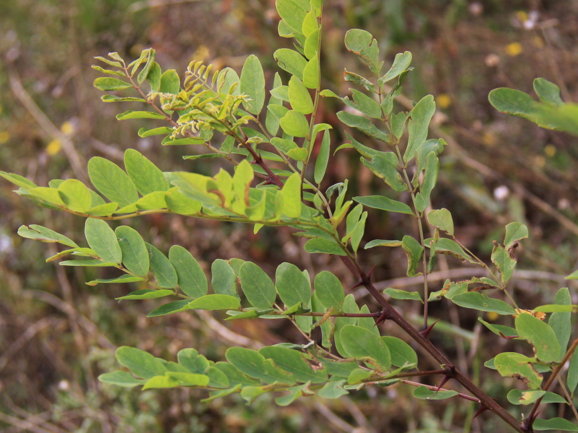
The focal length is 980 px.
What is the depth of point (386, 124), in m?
0.464
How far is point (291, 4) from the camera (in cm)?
43.8
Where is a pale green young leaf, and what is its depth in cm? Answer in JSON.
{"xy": [562, 320], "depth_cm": 45.2}
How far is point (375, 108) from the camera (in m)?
0.459
